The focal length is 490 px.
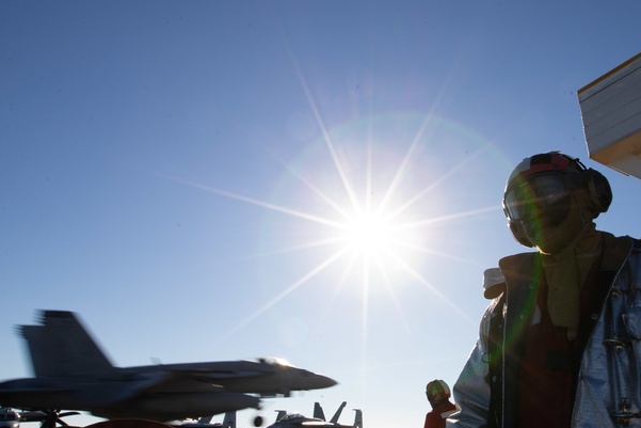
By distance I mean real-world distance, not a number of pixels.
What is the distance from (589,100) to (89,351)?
69.6ft

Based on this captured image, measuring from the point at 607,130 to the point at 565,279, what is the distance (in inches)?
98.8

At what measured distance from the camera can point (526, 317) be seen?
6.55 ft

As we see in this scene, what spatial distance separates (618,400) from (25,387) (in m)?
21.1

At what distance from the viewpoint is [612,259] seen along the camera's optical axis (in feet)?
6.08

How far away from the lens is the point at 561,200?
6.46ft

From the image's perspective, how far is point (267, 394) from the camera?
1919cm

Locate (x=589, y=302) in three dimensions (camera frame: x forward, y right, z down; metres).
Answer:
(1.82, 1.07, 0.35)

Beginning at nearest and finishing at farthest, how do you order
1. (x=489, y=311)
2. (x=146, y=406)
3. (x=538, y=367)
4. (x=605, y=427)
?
(x=605, y=427) → (x=538, y=367) → (x=489, y=311) → (x=146, y=406)

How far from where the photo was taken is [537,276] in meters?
2.05

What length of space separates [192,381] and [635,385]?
60.2 feet

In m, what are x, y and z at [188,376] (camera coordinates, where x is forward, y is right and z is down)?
(18.23, -4.76, 6.01)

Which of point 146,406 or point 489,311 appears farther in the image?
point 146,406

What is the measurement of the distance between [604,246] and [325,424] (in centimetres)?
4265

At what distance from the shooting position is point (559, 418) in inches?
67.4

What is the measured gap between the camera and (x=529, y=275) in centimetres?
206

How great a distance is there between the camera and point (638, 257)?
1856mm

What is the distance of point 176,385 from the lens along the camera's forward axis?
1785 cm

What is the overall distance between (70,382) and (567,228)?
21143mm

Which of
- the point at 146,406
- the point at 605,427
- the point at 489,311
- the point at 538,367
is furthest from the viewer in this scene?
the point at 146,406

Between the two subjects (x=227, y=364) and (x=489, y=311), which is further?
(x=227, y=364)

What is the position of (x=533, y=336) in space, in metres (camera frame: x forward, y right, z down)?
(1.92, 0.90, 0.51)

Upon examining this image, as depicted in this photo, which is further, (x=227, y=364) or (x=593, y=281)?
(x=227, y=364)
